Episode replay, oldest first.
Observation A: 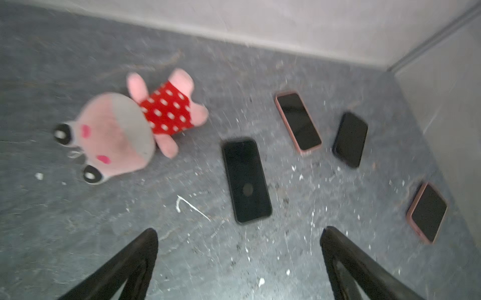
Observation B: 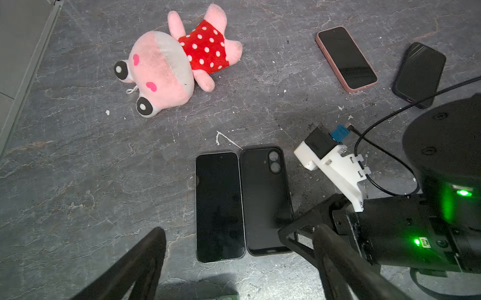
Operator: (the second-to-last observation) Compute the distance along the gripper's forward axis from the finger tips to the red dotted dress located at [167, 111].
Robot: 201 mm
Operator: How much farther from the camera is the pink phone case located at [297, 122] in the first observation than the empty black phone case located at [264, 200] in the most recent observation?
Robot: 134 mm
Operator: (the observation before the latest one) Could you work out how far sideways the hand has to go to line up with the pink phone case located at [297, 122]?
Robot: right: 138 mm
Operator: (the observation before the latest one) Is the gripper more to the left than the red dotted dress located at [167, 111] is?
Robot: no
